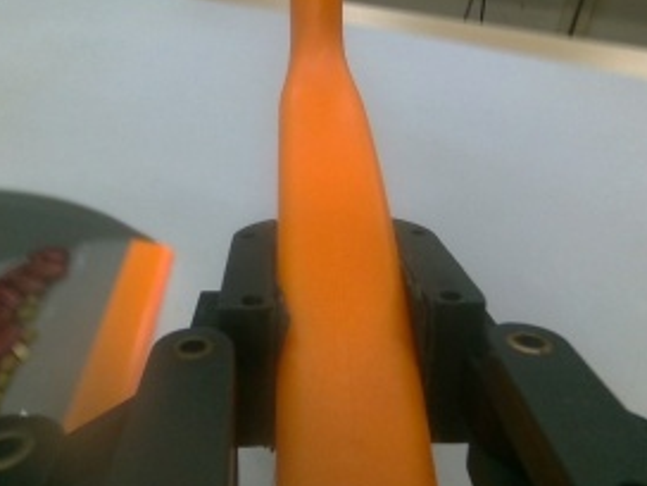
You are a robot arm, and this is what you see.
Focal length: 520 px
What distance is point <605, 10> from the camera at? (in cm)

I'd estimate 125.1 centimetres.

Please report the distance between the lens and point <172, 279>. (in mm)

Somewhere near 196 millimetres.

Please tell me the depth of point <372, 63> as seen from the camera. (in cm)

It's about 33.9 centimetres away.

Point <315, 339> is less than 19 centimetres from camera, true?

Yes

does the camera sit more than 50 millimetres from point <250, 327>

Yes

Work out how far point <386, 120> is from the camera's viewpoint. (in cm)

Depth: 28.5 centimetres.

